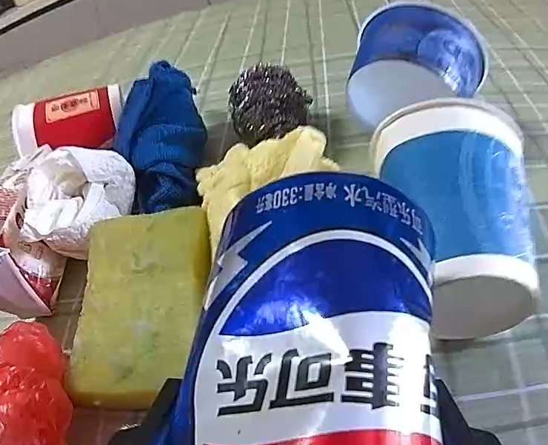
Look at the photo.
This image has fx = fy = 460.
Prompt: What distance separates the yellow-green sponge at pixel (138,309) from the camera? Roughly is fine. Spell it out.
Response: Nineteen centimetres

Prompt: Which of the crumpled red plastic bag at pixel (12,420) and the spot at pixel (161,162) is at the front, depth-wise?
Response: The crumpled red plastic bag at pixel (12,420)

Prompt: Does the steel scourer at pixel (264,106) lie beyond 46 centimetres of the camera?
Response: No

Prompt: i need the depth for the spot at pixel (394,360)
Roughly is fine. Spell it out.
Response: Eight centimetres

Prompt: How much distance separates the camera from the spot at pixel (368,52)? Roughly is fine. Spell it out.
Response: Twenty-three centimetres

